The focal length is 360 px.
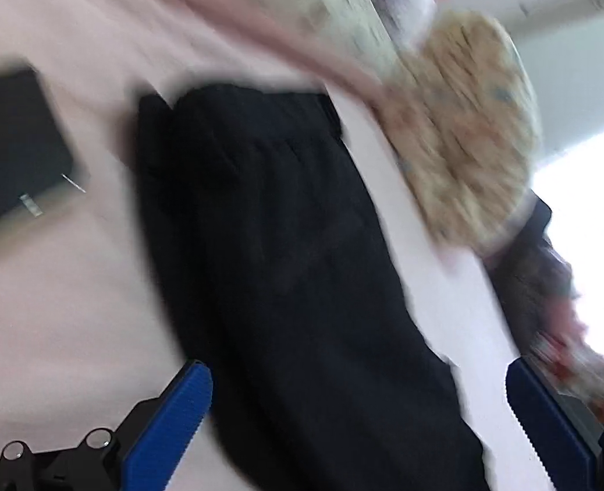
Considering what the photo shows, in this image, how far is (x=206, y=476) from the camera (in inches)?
4.53

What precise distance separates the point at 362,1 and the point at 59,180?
0.597 metres

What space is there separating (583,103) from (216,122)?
2.778 metres

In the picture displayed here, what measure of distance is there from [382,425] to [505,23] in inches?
108.35

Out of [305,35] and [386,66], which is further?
[386,66]

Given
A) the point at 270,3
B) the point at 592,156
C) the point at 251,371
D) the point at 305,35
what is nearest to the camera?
the point at 251,371

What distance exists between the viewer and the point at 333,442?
0.511 ft

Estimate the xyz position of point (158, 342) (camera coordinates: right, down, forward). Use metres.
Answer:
(-0.057, 0.037, 0.130)

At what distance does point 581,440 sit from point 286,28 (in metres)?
0.383

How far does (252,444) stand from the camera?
137mm

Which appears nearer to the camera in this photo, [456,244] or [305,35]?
[305,35]

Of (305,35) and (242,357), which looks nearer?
(242,357)

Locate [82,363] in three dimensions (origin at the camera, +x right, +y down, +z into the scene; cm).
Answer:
(-7.5, 3.7, 10.0)

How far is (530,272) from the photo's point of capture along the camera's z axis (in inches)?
60.81

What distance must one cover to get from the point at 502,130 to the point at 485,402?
1.761ft

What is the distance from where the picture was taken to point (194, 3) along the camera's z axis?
227 millimetres

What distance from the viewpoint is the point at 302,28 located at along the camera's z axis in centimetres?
33.1

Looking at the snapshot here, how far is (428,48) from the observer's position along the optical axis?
2.251 feet

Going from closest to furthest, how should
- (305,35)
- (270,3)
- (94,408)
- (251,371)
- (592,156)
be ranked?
1. (94,408)
2. (251,371)
3. (270,3)
4. (305,35)
5. (592,156)

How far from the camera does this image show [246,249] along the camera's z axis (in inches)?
6.10

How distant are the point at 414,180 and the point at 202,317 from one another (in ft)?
2.031

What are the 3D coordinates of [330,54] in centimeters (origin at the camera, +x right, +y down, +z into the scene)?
(2.8, -24.7, 41.8)

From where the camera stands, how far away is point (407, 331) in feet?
0.859
